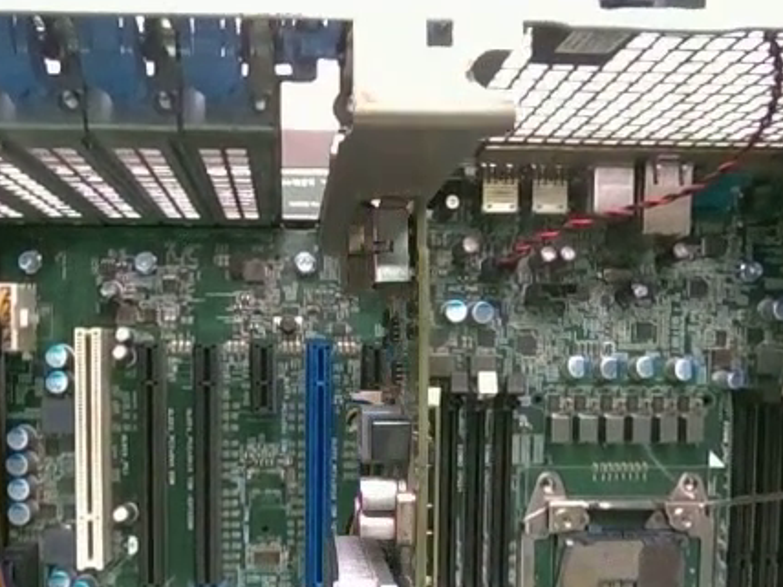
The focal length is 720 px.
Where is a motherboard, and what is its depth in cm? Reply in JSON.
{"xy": [203, 379], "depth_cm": 26.2}
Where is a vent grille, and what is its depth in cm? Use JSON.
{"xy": [675, 90], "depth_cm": 18.7}
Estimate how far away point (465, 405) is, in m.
0.26
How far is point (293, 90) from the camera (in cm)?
15.8
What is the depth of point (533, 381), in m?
0.27
